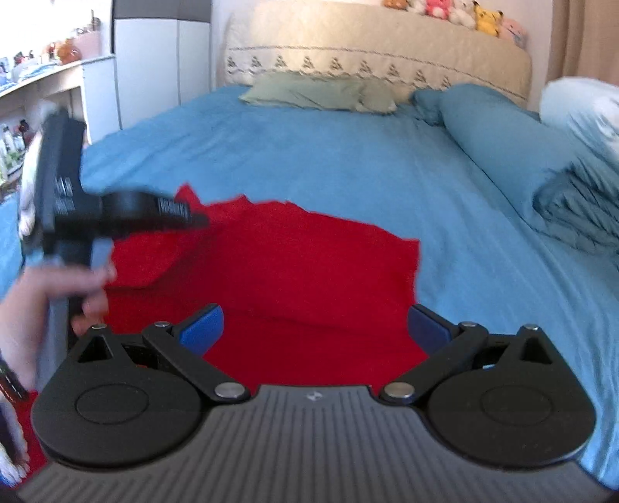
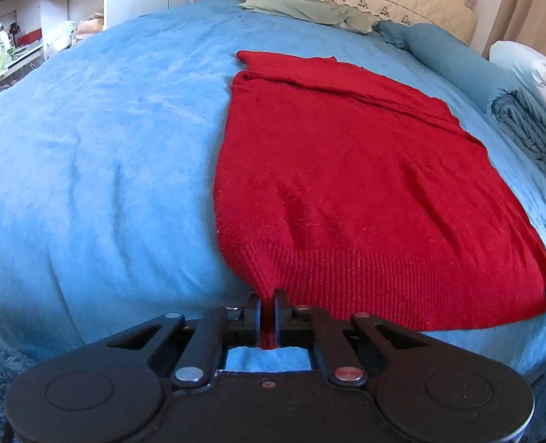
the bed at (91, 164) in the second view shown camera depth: 18.1 centimetres
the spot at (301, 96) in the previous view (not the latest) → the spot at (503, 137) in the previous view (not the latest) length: 83.9 centimetres
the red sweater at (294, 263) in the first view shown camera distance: 33.9 centimetres
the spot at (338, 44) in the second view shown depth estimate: 68.7 centimetres
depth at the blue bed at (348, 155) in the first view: 65.8 centimetres
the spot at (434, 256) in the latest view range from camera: 18.2 centimetres
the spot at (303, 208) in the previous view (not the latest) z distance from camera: 44.6 centimetres
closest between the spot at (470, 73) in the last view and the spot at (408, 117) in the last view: The spot at (408, 117) in the last view
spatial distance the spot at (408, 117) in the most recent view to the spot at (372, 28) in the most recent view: 140.6 centimetres
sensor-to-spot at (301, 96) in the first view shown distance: 108.0 centimetres
